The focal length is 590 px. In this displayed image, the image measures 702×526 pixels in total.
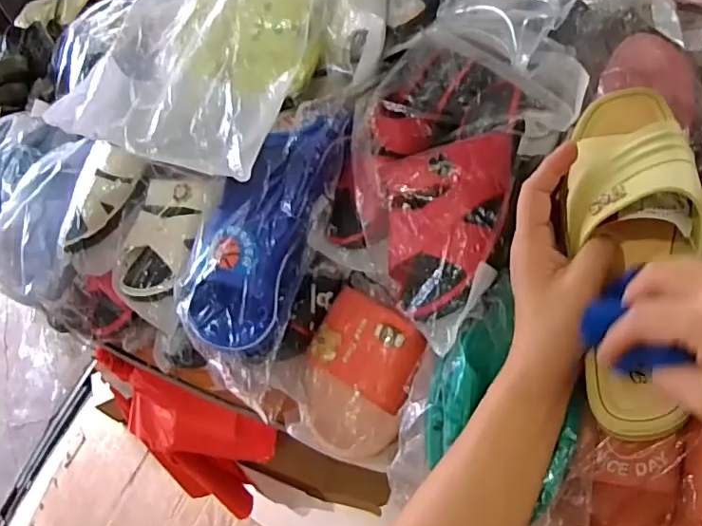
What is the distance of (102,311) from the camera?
2.104ft

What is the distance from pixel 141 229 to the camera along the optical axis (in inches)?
22.63

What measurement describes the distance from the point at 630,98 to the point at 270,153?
1.008ft

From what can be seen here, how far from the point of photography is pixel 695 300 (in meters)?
0.23

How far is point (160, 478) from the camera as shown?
141.1 centimetres

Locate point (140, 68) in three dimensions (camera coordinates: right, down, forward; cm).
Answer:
(-25.8, -20.9, 63.1)

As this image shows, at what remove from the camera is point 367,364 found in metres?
0.46

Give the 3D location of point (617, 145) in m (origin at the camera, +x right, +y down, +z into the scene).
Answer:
(0.175, -0.076, 0.350)

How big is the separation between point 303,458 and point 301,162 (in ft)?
1.70

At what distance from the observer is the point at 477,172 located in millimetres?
436

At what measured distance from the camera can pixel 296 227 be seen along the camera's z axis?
493mm

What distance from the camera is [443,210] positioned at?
0.43 m

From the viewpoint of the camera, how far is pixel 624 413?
0.31 meters

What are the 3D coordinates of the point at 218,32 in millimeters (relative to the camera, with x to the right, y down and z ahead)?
(-153, -235, 585)

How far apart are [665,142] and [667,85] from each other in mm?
124
